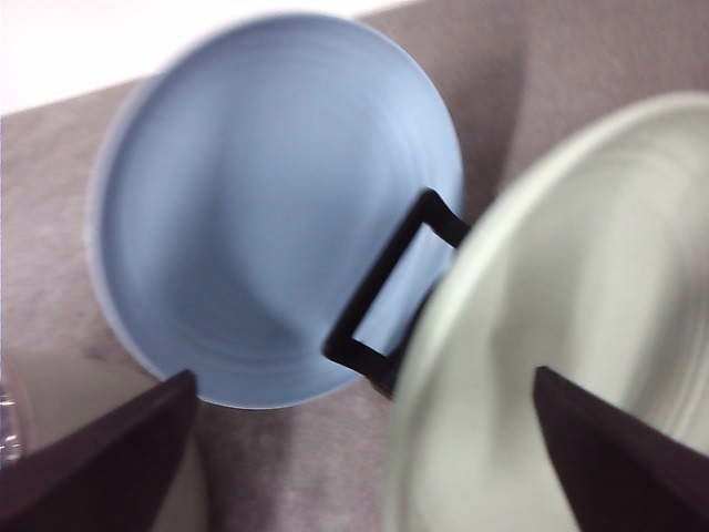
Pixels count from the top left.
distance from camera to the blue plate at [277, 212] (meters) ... 0.268
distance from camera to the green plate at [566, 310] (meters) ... 0.171
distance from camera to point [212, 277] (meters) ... 0.252
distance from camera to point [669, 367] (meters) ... 0.208
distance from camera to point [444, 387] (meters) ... 0.132
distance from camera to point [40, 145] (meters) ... 0.643
